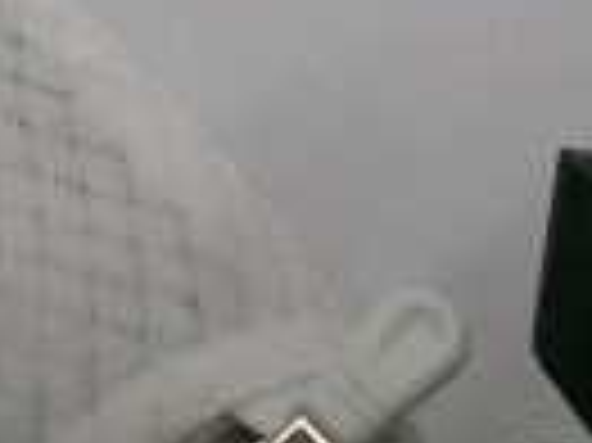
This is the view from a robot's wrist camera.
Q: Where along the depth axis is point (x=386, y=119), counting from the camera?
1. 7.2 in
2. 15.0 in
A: 1
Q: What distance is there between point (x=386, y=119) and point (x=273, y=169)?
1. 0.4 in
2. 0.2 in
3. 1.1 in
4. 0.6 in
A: 3
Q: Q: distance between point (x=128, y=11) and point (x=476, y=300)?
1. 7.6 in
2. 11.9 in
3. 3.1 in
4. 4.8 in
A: 3
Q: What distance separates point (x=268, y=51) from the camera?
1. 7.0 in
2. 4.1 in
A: 1
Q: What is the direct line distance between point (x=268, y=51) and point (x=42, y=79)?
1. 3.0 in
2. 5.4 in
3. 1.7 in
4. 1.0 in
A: 3
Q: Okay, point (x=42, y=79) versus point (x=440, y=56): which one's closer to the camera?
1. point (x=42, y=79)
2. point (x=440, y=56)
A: 1
